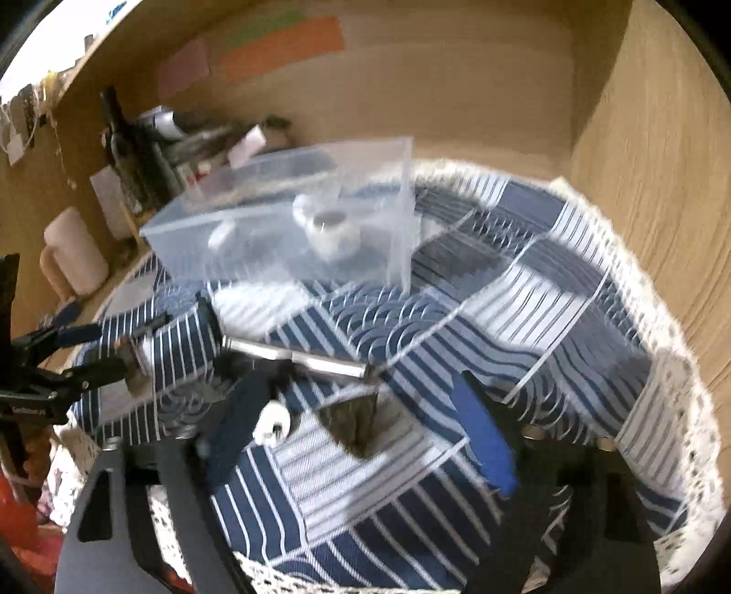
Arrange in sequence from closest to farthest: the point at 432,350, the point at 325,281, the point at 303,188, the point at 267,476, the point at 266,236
the point at 267,476, the point at 432,350, the point at 266,236, the point at 325,281, the point at 303,188

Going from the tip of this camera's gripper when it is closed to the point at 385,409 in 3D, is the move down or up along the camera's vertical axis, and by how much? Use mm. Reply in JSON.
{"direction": "down", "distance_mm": 20}

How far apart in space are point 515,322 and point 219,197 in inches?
14.38

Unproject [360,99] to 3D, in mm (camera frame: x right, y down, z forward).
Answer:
(2, -285, 320)

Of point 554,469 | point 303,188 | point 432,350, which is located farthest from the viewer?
point 303,188

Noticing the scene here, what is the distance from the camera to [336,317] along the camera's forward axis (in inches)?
7.64

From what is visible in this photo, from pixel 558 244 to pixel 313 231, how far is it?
0.22 metres

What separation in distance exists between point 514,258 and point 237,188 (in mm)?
352

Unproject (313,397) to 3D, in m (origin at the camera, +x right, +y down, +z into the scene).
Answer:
(-0.026, 0.054, 0.154)

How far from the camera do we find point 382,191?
0.32 meters

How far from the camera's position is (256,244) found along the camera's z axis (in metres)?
0.20

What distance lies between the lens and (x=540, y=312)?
6.32 inches

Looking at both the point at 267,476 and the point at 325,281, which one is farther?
the point at 325,281

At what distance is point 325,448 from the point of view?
5.15 inches

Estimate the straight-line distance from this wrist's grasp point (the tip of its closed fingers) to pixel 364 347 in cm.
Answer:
4.7

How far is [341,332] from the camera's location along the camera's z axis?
0.18 metres

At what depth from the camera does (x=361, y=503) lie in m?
0.10

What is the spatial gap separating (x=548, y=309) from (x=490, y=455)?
0.13 meters

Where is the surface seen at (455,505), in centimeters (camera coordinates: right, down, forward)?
(3.9, 8.2, 8.8)

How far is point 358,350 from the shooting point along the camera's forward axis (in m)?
0.17

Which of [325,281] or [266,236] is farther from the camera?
[325,281]

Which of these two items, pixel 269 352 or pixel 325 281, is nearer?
pixel 269 352

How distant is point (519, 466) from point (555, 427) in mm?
82

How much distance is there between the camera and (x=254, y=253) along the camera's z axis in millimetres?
209

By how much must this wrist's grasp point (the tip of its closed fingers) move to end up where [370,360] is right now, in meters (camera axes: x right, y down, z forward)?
(0.006, -0.002, 0.038)

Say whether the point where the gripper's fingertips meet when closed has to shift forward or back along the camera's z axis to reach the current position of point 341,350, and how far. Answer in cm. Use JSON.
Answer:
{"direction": "forward", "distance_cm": 4.6}

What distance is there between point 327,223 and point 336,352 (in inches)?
3.23
